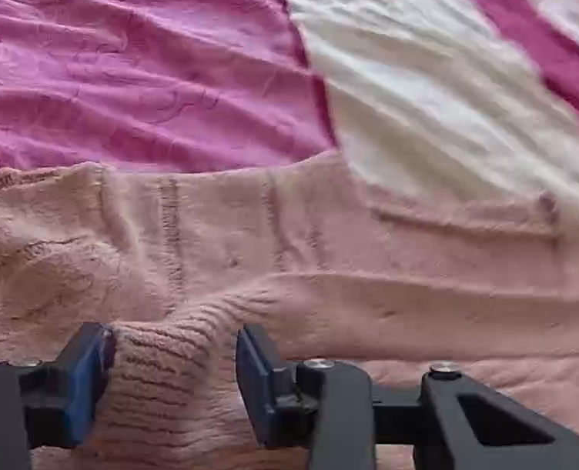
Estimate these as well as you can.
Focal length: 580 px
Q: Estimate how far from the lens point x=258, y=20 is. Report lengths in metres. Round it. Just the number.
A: 0.42
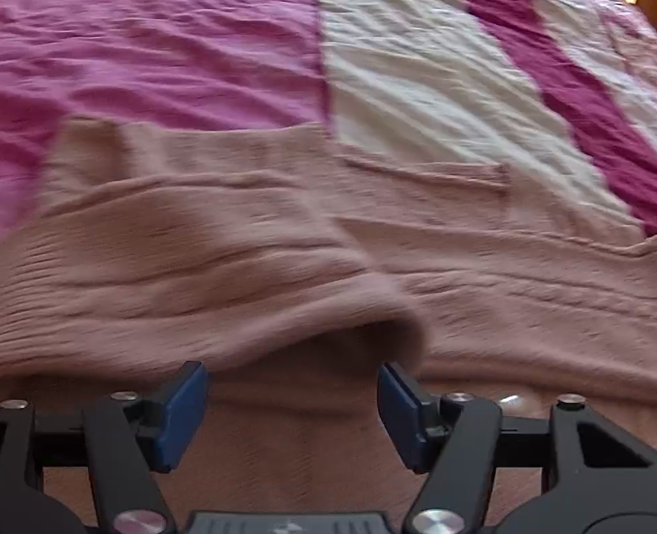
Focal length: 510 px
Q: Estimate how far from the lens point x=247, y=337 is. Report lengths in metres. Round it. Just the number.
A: 0.18
